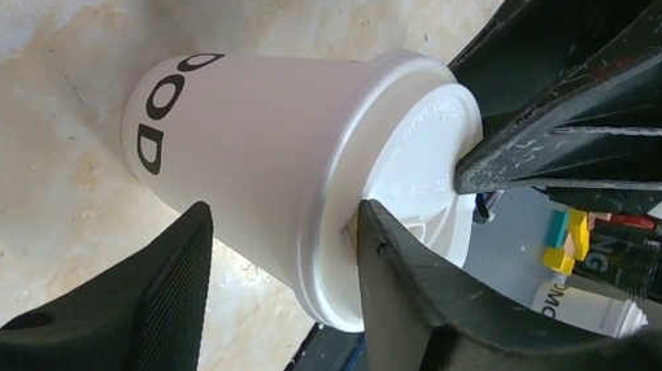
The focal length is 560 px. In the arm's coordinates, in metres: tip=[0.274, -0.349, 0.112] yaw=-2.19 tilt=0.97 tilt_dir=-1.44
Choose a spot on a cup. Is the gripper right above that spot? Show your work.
Cup: at (279, 138)
Where the gripper would land: (283, 214)
Error right in the picture ≈ 0.007 m
Error up in the picture ≈ 0.017 m
Picture right, in the arm's axes = (cos(yaw), sin(yaw)) = (cos(-2.19), sin(-2.19)) = (-0.580, -0.814)
Picture up, in the arm's axes = (-sin(yaw), cos(yaw)) = (0.814, -0.580)
Move = error right × picture right + error up × picture up = 0.007 × (-0.580, -0.814) + 0.017 × (0.814, -0.580) = (0.010, -0.016) m
Target = tip + move = (0.274, -0.349) + (0.010, -0.016) = (0.284, -0.365) m
Length of the move = √(0.010² + (-0.016)²) = 0.019 m
Lined up (within 0.02 m)? 0.019 < 0.02, so yes
